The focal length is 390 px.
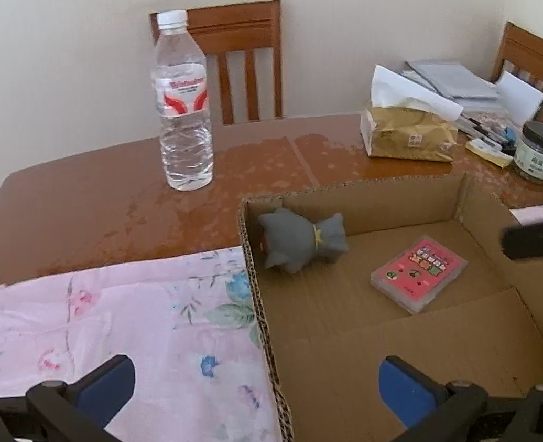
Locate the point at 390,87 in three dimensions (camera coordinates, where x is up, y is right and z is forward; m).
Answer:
(0.184, 0.161, 0.495)

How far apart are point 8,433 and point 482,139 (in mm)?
688

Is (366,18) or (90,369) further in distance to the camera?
(366,18)

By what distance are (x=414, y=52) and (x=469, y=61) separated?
286 millimetres

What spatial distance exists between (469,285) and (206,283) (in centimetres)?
25.1

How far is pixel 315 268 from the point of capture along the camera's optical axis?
355 mm

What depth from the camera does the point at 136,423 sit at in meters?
0.247

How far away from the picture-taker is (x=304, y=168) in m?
0.520

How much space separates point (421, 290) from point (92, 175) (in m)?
0.464

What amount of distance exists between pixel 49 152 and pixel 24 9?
0.516m

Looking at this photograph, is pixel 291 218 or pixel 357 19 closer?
pixel 291 218

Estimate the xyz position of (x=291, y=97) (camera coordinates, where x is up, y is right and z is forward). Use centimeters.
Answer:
(42.5, 7.1, 130.1)

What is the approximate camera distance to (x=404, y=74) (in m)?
1.217

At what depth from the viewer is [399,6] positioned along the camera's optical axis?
1.167 meters

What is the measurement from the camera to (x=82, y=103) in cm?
112.7

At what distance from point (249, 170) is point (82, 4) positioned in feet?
2.949

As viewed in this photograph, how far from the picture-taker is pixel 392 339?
0.287 meters

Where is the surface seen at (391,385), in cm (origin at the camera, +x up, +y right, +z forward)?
(-5.5, 4.2, 12.1)

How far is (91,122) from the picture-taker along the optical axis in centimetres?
117.2

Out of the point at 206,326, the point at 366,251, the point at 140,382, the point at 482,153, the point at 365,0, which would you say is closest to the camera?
the point at 140,382

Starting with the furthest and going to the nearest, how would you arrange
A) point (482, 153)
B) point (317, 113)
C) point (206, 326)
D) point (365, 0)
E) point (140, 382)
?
point (317, 113) > point (365, 0) > point (482, 153) > point (206, 326) > point (140, 382)

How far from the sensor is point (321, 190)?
355 millimetres

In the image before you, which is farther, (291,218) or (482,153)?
(482,153)
